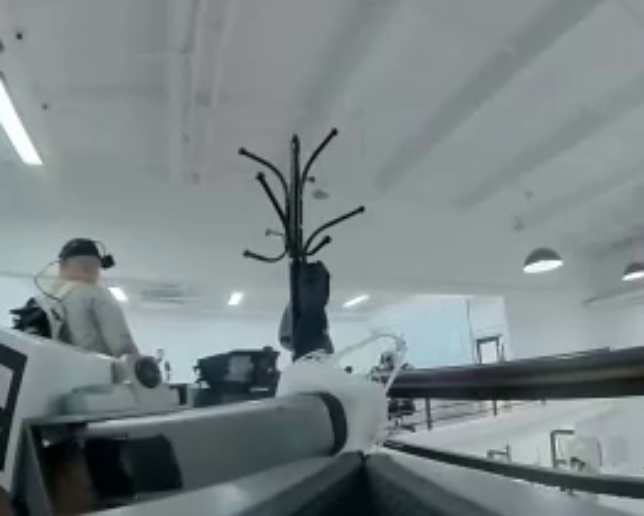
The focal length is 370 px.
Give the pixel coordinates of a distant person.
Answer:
(84, 296)

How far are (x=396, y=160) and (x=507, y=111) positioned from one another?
6.269ft

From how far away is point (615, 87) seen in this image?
391.6cm

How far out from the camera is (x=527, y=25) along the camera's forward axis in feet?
11.05

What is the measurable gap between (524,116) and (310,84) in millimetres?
3042

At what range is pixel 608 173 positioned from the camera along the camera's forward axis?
18.128 ft

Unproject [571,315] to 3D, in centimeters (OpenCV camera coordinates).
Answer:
(530.7, 122.3, 686.1)

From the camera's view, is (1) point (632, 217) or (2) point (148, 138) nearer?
(2) point (148, 138)

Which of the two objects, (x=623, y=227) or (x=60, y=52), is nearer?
(x=60, y=52)

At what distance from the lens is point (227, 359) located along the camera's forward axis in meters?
1.95

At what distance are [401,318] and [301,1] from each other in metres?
5.52

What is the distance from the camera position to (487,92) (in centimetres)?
417.9

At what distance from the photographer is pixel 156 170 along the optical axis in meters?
5.43

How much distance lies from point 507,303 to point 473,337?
3.220 ft

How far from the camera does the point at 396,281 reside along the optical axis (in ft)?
21.46

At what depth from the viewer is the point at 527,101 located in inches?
173.90

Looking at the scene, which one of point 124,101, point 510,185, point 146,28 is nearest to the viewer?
point 146,28

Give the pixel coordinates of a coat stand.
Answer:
[301,239]

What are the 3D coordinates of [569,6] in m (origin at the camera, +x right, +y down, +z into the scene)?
(2.536, -2.706, 3.001)
